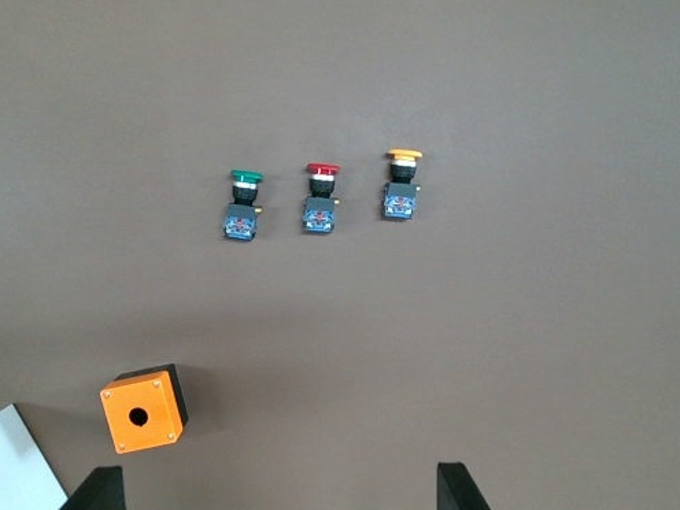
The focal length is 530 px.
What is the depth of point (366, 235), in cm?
63.8
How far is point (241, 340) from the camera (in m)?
0.654
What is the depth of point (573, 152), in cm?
62.7
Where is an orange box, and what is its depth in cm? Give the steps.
Position in the image: (143, 402)
Opposite edges: (135, 372), (153, 445)
Size in the image = √((153 - 135)² + (445 - 372)²) = 75 px
Real size ≈ 8.7 cm
Distance = focal length × real size / size in the image = 530 × 8.7 / 75 = 61.5 cm
